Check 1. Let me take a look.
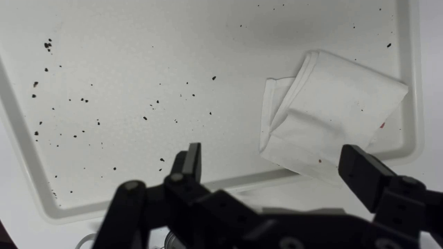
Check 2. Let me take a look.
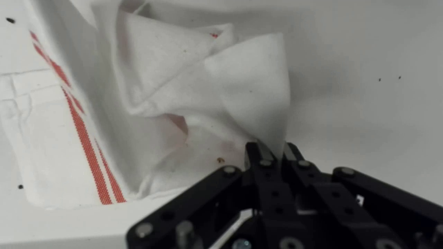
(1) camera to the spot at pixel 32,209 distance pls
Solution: 10.6 in
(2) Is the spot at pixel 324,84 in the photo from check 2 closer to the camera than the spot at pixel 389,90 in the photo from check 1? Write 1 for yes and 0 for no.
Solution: 1
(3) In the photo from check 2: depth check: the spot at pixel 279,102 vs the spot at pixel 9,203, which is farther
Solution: the spot at pixel 9,203
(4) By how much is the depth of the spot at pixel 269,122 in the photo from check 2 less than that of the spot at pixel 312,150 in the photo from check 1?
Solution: 9.4 in
